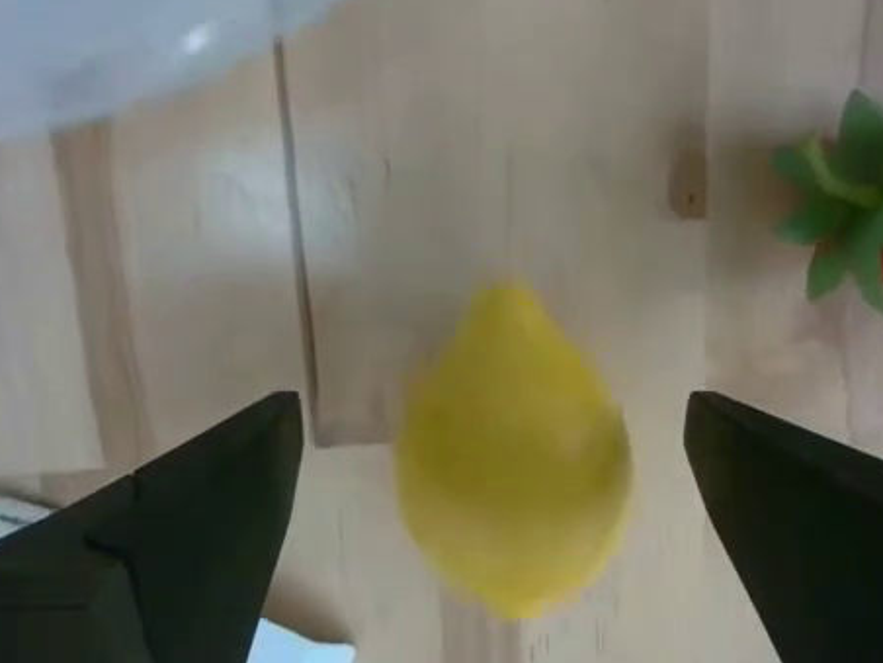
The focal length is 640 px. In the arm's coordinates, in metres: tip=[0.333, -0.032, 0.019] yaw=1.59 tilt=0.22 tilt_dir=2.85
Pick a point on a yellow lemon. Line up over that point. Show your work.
Yellow lemon: at (516, 456)
Going straight down, the gripper lands at: (515, 418)
Error right in the picture ≈ 0.000 m
Error up in the picture ≈ -0.005 m
Picture right, in the arm's axes = (cos(yaw), sin(yaw)) = (cos(1.59), sin(1.59)) = (-0.019, 1.000)
Picture up, in the arm's axes = (-sin(yaw), cos(yaw)) = (-1.000, -0.019)
Move = error right × picture right + error up × picture up = 0.000 × (-0.019, 1.000) + (-0.005) × (-1.000, -0.019) = (0.005, 0.000) m
Goal = tip + move = (0.333, -0.032) + (0.005, 0.000) = (0.338, -0.032) m
Distance to move = √(0.005² + 0.000²) = 0.005 m
Lined up before the move (within 0.02 m)? 0.005 < 0.02, so yes
